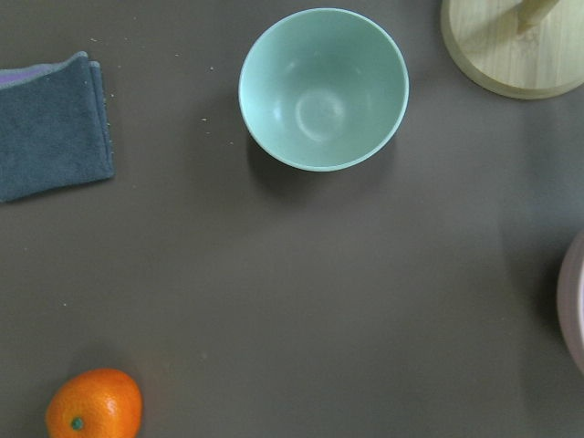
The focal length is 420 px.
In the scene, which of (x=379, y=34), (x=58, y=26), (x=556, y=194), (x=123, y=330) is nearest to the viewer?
(x=379, y=34)

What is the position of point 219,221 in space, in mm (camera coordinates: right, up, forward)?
(-69, -3, 393)

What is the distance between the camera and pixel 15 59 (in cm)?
43.3

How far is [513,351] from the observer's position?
1.155 feet

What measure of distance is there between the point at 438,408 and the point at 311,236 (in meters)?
0.18

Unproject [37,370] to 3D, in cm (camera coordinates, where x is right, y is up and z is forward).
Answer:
(-24.1, -14.4, 39.7)

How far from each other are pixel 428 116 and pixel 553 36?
0.409 ft

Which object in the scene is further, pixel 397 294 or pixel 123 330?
pixel 123 330

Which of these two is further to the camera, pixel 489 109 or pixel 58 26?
pixel 58 26

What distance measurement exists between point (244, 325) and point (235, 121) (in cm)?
18.9

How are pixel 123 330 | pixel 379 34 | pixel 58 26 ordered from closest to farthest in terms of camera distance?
pixel 379 34
pixel 123 330
pixel 58 26

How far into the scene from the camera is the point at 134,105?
1.359 ft

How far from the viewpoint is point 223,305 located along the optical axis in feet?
1.26

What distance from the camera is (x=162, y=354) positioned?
0.39 metres

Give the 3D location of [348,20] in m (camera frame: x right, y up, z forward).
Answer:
(0.045, 0.161, 0.344)

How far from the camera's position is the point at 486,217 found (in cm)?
36.6

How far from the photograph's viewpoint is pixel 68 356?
0.40 meters

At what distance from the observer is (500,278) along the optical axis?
35.9 centimetres

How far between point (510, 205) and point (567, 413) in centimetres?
17.6

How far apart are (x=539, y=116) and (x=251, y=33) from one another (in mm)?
275

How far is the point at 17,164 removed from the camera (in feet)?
1.34

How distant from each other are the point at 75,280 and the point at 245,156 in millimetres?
202

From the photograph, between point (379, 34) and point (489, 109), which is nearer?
point (379, 34)
